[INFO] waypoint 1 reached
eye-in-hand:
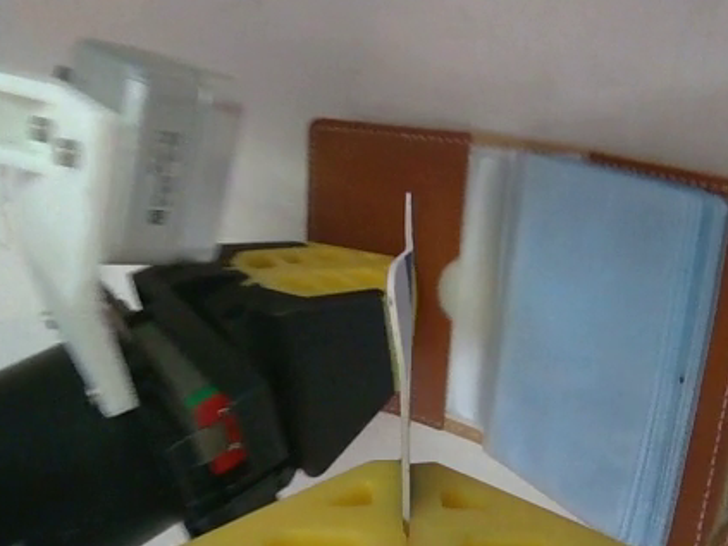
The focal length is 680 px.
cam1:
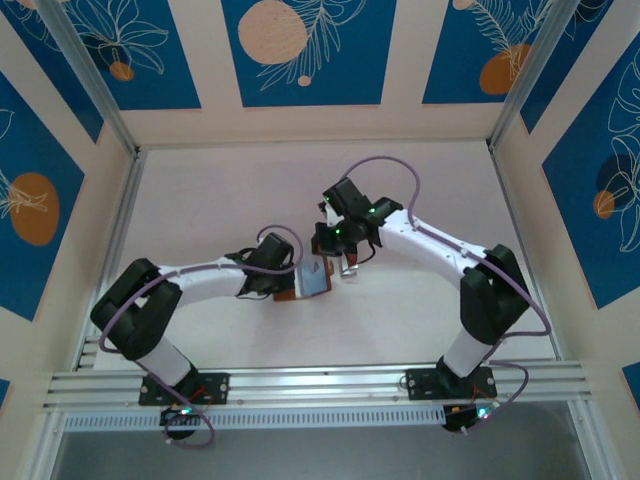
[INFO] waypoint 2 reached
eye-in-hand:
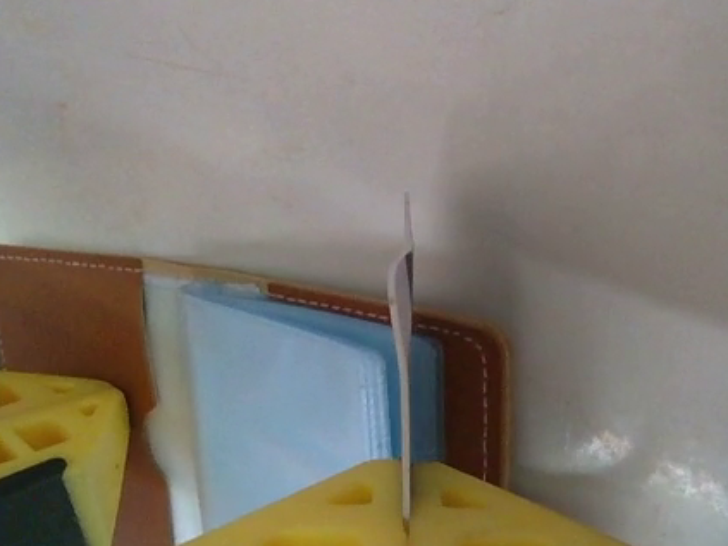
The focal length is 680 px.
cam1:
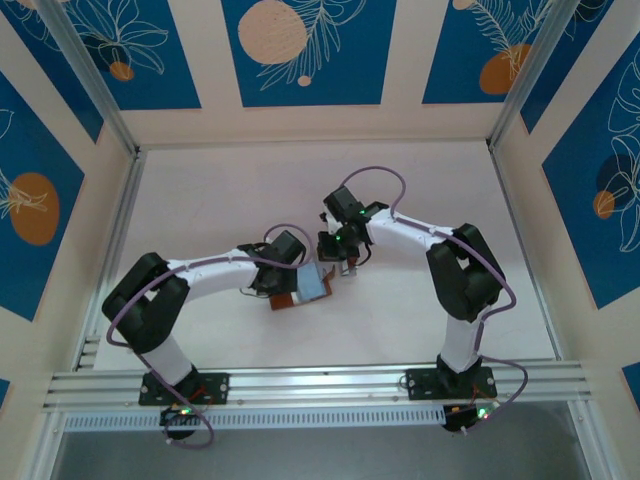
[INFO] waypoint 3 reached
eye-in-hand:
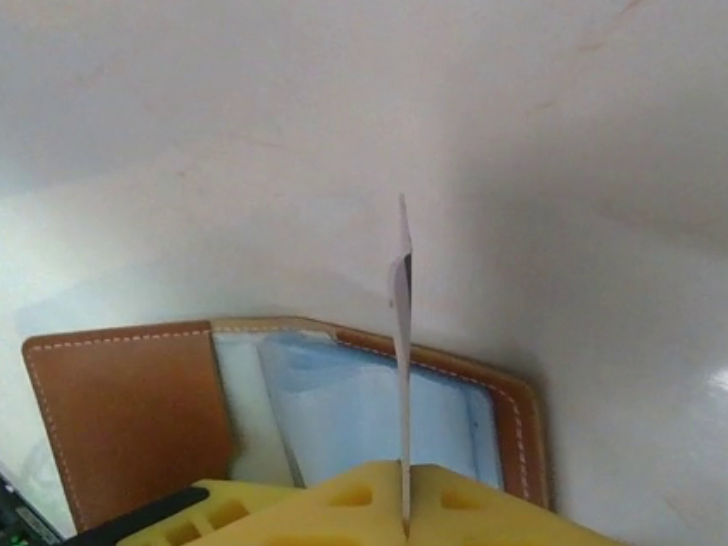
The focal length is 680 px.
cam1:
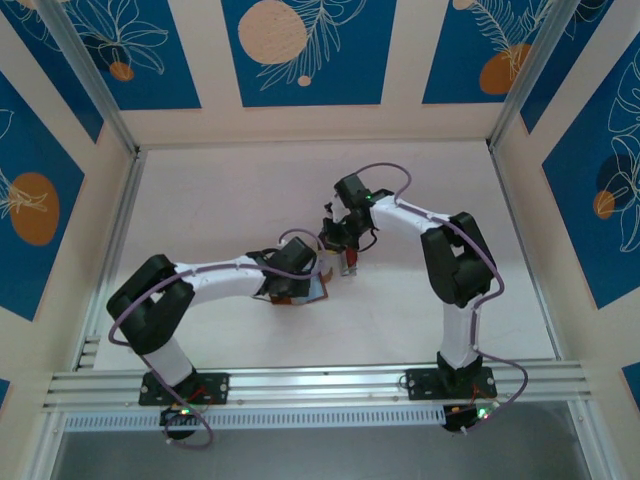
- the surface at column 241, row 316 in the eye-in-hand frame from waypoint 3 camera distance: 20.2 cm
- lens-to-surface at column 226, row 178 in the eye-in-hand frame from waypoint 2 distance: 15.5 cm
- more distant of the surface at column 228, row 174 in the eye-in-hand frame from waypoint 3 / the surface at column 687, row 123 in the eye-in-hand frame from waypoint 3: the surface at column 228, row 174 in the eye-in-hand frame from waypoint 3
